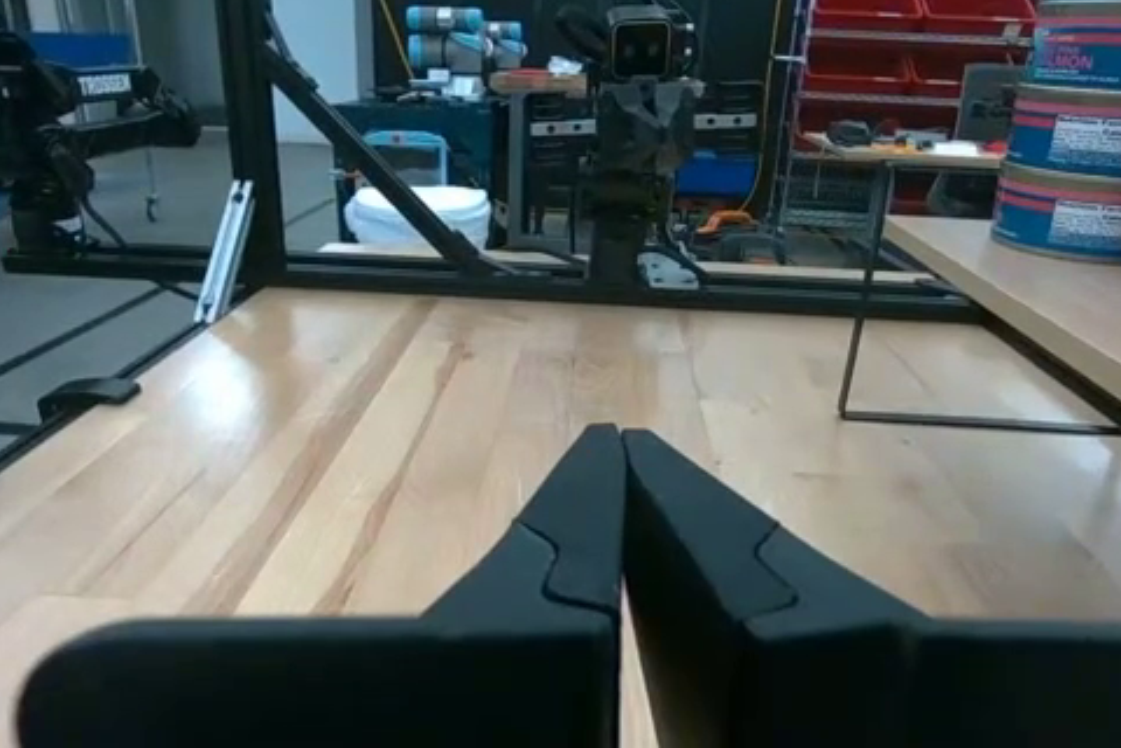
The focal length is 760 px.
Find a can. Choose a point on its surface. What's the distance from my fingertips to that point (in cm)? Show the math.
Where the fingertips would meet: at (625, 461), depth ≈ 10.9 cm
Can: at (1091, 132), depth ≈ 37.2 cm
Ahead = object depth - fingertip depth = 37.2 - 10.9 = 26.3 cm
Right of the fingertips ≈ 25.9 cm
Down from the fingertips ≈ -11.9 cm
Straight-line distance = √(ahead² + right² + down²) = √(26.3² + 25.9² + (-11.9)²) = 38.8 cm
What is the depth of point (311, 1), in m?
4.481
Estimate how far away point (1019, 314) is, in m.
0.323
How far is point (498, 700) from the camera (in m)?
0.035
